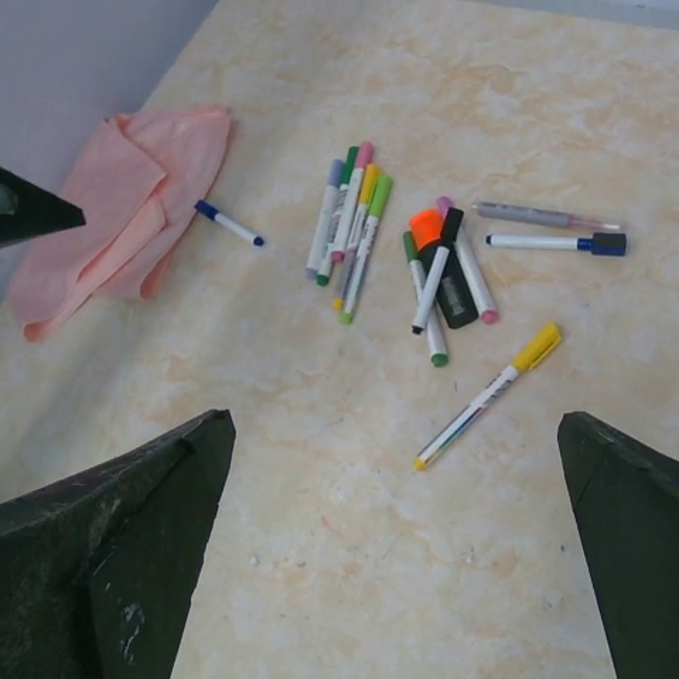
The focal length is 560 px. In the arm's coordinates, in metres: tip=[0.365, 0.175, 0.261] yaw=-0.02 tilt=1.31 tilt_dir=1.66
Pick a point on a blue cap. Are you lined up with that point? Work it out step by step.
Blue cap: at (334, 180)
Spot straight below the gripper: (539, 518)
Offset right in the picture ≈ -0.159 m
Offset up in the picture ≈ 0.309 m
Picture right, in the arm's axes = (cos(yaw), sin(yaw)) = (cos(-0.02), sin(-0.02)) = (1.000, -0.020)
Picture up, in the arm's axes = (-sin(yaw), cos(yaw)) = (0.020, 1.000)
Move = offset right × picture right + offset up × picture up = -0.159 × (1.000, -0.020) + 0.309 × (0.020, 1.000) = (-0.153, 0.312) m
New position = tip + move = (0.365, 0.175) + (-0.153, 0.312) = (0.212, 0.487) m
Length of the move = √((-0.153)² + 0.312²) = 0.347 m
Lined up (within 0.02 m)? 0.347 ≥ 0.02, so no
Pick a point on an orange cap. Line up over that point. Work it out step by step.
Orange cap: at (426, 225)
Spot straight below the gripper: (539, 518)
Offset right in the picture ≈ -0.067 m
Offset up in the picture ≈ 0.230 m
Picture right, in the arm's axes = (cos(yaw), sin(yaw)) = (cos(-0.02), sin(-0.02)) = (1.000, -0.020)
Picture up, in the arm's axes = (-sin(yaw), cos(yaw)) = (0.020, 1.000)
Move = offset right × picture right + offset up × picture up = -0.067 × (1.000, -0.020) + 0.230 × (0.020, 1.000) = (-0.062, 0.231) m
New position = tip + move = (0.365, 0.175) + (-0.062, 0.231) = (0.303, 0.406) m
Length of the move = √((-0.062)² + 0.231²) = 0.239 m
Lined up already (within 0.02 m)? 0.239 ≥ 0.02, so no
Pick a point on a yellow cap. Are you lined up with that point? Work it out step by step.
Yellow cap: at (548, 338)
Spot straight below the gripper: (539, 518)
Offset right in the picture ≈ 0.019 m
Offset up in the picture ≈ 0.118 m
Picture right, in the arm's axes = (cos(yaw), sin(yaw)) = (cos(-0.02), sin(-0.02)) = (1.000, -0.020)
Picture up, in the arm's axes = (-sin(yaw), cos(yaw)) = (0.020, 1.000)
Move = offset right × picture right + offset up × picture up = 0.019 × (1.000, -0.020) + 0.118 × (0.020, 1.000) = (0.021, 0.118) m
New position = tip + move = (0.365, 0.175) + (0.021, 0.118) = (0.386, 0.293) m
Length of the move = √(0.021² + 0.118²) = 0.120 m
Lined up (within 0.02 m)? 0.120 ≥ 0.02, so no
